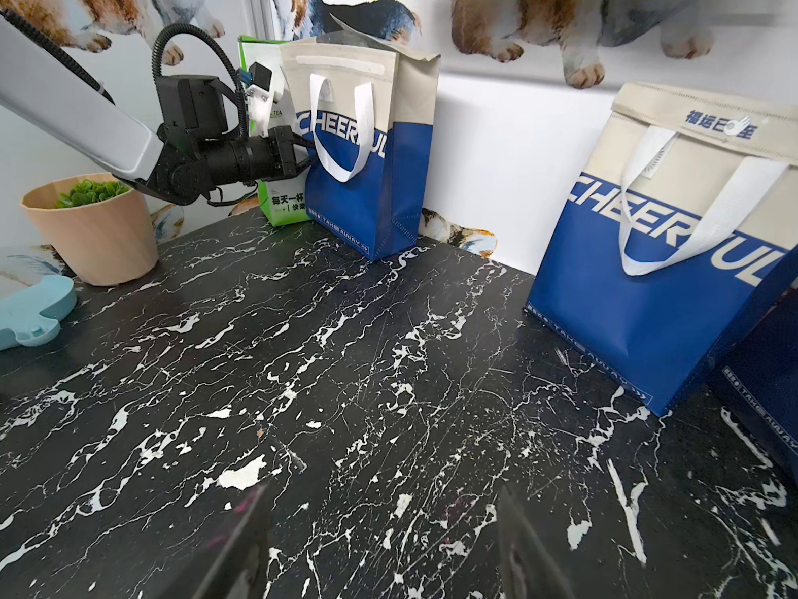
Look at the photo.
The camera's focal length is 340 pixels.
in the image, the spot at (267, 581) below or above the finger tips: below
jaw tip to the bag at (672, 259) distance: 14in
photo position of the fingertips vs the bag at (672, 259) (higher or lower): lower
